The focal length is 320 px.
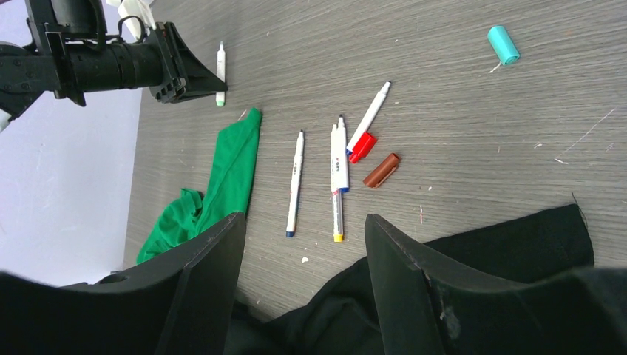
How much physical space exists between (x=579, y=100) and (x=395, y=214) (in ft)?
0.528

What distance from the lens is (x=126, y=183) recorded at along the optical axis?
2.671 ft

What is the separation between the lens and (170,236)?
0.517 meters

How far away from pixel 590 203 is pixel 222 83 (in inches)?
18.63

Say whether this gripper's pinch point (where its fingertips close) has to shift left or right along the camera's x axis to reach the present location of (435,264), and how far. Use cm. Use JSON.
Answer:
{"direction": "right", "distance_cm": 3.7}

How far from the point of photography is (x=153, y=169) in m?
0.689

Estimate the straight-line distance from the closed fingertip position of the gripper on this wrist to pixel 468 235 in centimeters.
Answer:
17.3

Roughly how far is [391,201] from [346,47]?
181 mm

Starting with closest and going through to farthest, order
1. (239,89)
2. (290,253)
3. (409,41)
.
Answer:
(409,41), (290,253), (239,89)

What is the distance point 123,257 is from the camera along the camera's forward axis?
0.778m

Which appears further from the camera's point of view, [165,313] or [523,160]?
[523,160]

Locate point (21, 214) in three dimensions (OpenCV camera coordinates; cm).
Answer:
(-60.9, 7.1, 67.0)

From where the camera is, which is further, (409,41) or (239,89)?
(239,89)

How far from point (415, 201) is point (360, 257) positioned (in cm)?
8.1

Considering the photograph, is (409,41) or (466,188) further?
(409,41)

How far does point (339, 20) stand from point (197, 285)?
36.1 cm

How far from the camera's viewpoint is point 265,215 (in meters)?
0.431

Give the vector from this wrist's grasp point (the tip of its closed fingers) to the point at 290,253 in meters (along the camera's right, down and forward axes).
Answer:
(-0.020, 0.070, 0.245)

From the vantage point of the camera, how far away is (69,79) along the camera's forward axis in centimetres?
35.9

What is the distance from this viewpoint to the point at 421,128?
0.964 ft

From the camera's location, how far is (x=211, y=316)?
0.100 m

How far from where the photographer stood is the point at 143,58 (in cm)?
41.1

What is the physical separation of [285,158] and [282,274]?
146 millimetres

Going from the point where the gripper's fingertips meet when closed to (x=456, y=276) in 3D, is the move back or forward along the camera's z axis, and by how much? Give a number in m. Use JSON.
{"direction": "back", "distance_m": 0.075}

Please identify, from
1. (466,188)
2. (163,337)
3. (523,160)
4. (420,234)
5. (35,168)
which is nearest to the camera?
(163,337)

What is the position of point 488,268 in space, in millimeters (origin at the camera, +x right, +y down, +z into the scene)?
(136, 66, 242)

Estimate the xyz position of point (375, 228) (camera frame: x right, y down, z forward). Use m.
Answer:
(0.026, 0.019, 0.126)
